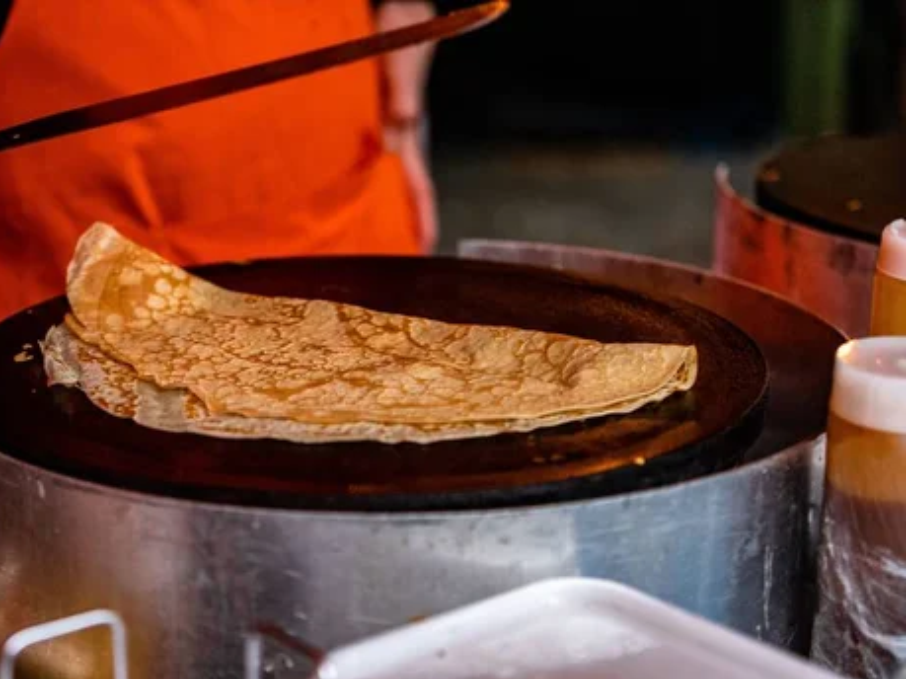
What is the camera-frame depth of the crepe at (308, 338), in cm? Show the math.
Edge pixels: (70, 259), (688, 389)
Real size across the view ≈ 32.3 cm
Size in the image = √((688 - 70)² + (389 - 259)²) = 632 px
Focal length ≈ 2870 px
Distance from the camera = focal length × real size / size in the image = 2870 × 32.3 / 632 = 146.7 cm
